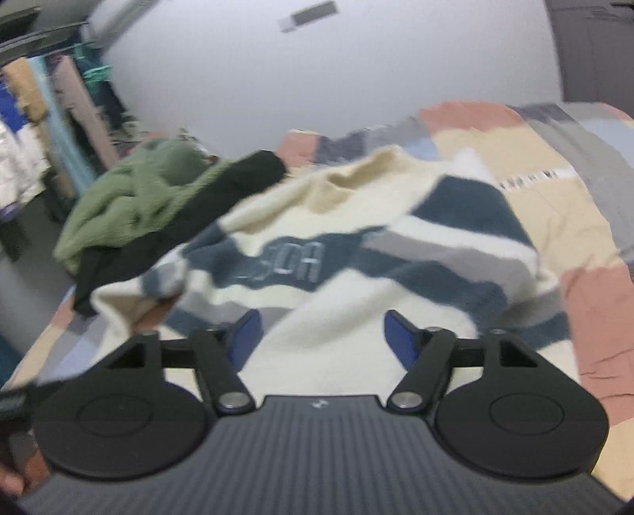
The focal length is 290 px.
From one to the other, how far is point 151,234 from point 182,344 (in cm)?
70.2

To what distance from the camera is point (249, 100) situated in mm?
1757

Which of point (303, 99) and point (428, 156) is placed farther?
point (303, 99)

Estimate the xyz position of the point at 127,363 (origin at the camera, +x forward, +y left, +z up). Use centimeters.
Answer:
(6.9, 6.0, -3.7)

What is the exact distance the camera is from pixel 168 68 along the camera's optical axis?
1.671 m

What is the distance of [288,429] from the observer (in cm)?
4.8

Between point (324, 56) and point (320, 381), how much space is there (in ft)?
5.778

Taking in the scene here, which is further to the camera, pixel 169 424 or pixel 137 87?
pixel 137 87

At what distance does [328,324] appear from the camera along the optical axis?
26.6 centimetres

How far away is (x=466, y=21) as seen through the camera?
3.785 feet

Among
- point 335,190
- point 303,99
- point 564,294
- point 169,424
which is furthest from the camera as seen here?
point 303,99

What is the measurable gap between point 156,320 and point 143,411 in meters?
0.476

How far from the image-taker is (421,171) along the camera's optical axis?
1.532ft

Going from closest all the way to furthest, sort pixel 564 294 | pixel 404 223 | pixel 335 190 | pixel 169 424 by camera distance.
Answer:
pixel 169 424
pixel 564 294
pixel 404 223
pixel 335 190

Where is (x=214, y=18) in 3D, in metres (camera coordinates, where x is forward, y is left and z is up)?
(1.406, 0.715, 1.469)

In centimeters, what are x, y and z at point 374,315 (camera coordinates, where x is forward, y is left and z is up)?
(25.5, -4.4, -6.5)

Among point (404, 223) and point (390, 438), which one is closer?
point (390, 438)

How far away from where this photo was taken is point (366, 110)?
65.48 inches

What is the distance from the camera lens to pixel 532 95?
128.9cm

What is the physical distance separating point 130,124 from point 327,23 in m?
1.546

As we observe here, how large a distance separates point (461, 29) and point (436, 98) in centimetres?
48.1

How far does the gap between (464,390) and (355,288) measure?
0.224 m

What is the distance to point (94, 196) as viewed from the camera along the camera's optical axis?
0.662 m
